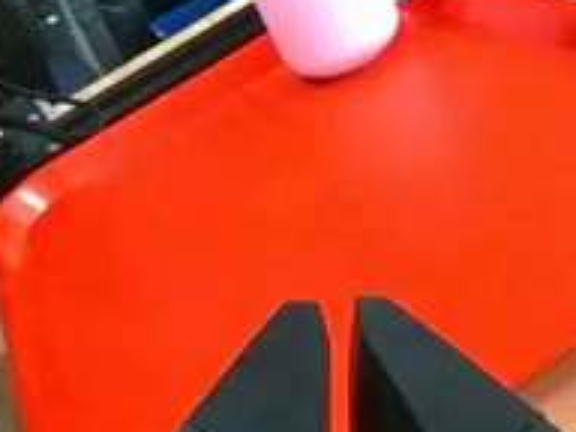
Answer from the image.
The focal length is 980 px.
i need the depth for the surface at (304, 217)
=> Roughly 51.2 centimeters.
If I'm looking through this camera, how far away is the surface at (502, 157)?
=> Roughly 47.6 centimeters.
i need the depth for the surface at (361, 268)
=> Roughly 44.8 centimeters.
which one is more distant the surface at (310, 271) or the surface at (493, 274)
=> The surface at (310, 271).
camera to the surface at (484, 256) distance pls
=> Roughly 41.4 centimeters.
